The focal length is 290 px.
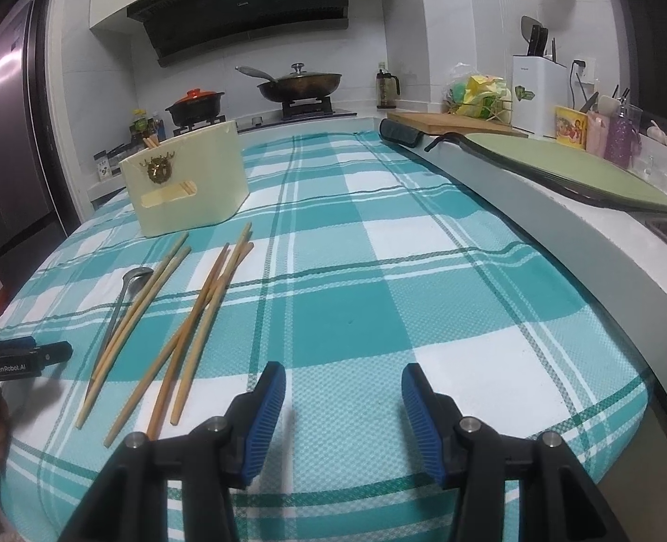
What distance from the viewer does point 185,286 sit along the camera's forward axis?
24.6cm

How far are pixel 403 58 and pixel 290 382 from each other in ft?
4.160

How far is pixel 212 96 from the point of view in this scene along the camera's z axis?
0.887 m

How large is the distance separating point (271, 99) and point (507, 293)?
107.0cm

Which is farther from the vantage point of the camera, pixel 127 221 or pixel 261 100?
pixel 261 100

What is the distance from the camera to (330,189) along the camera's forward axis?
15.85 inches

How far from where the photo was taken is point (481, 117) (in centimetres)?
70.2

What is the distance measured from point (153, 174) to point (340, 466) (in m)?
0.375

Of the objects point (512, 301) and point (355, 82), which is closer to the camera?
point (512, 301)

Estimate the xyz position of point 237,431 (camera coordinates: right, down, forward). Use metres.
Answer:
(-0.029, 0.047, 0.073)

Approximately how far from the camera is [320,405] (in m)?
0.138

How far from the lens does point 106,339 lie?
0.623ft

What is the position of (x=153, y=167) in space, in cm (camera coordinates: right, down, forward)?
(-22.9, -13.6, 30.1)

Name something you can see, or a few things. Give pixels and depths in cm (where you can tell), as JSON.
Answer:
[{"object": "fridge", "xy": [4, 154]}, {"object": "pan", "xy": [300, 83], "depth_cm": 84.3}, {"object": "red-lidded pot", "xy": [194, 107], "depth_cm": 86.9}, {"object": "chopsticks", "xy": [197, 314], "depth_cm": 20.6}, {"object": "knife block", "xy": [537, 93], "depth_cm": 52.7}, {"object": "wooden cutting board", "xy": [446, 123], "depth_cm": 43.4}]

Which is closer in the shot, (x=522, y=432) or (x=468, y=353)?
(x=522, y=432)

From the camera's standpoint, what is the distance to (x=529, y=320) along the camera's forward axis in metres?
0.164

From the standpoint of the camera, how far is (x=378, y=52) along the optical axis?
1.082 meters

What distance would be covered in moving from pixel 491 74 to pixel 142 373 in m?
1.103
